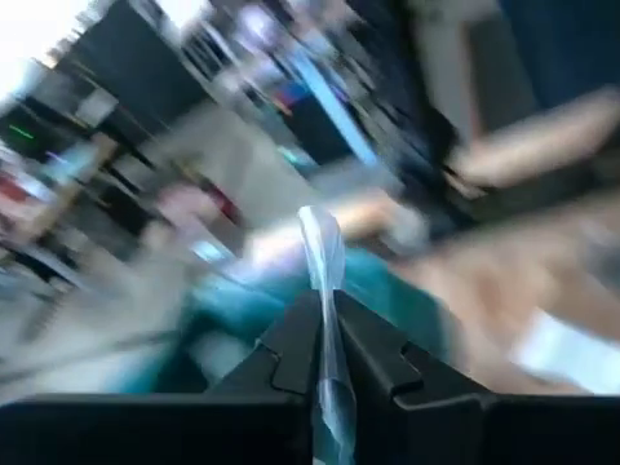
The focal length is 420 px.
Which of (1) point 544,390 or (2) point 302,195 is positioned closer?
(1) point 544,390

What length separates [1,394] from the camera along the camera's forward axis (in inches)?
134.24

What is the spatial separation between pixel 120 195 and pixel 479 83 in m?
3.197

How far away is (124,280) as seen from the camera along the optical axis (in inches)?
138.22

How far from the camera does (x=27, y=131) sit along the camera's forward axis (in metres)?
3.770

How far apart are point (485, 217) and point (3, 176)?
3993 millimetres

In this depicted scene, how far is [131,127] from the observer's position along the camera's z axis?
14.461 feet

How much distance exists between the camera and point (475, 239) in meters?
0.553

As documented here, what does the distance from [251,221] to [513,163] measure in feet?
7.905

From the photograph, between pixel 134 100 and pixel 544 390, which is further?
pixel 134 100

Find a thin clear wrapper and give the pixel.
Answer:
[323,277]

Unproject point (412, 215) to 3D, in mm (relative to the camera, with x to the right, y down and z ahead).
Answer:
(149, -25, 621)

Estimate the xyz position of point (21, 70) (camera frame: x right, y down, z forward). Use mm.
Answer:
(-2624, -1475, 3632)

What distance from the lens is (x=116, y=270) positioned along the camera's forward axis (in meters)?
3.781

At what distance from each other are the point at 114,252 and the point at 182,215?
55.78 inches

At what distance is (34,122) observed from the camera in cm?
379.0

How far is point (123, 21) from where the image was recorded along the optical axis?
4122 millimetres

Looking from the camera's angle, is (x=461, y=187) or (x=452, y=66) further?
(x=452, y=66)
